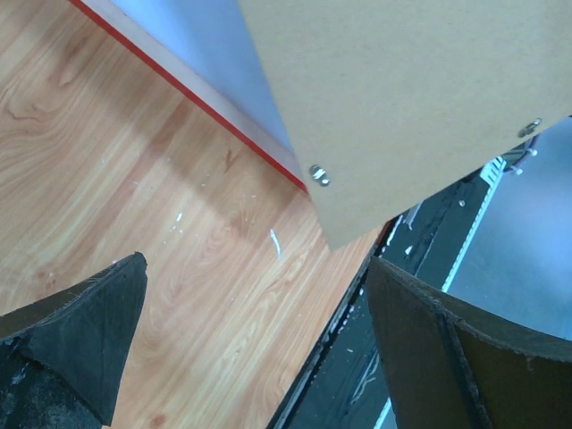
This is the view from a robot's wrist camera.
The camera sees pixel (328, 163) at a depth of 273 mm.
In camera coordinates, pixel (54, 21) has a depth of 300 mm.
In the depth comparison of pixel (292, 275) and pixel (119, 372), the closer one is pixel (119, 372).
